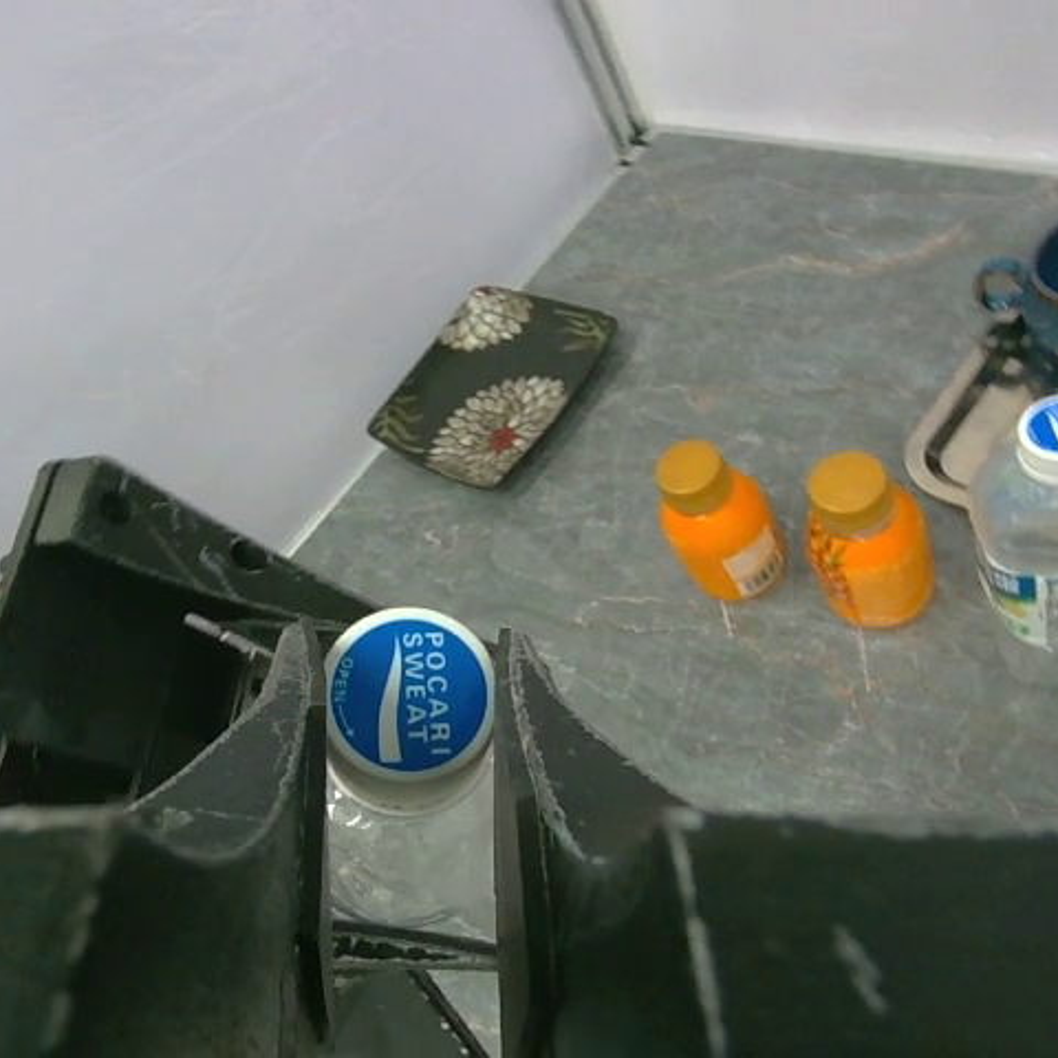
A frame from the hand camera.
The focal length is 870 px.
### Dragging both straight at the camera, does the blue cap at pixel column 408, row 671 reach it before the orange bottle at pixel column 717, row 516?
yes

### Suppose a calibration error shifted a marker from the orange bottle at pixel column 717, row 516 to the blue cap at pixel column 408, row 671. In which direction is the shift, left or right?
left

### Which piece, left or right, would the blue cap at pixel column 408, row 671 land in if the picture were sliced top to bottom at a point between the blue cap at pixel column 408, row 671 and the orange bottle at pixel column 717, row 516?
left

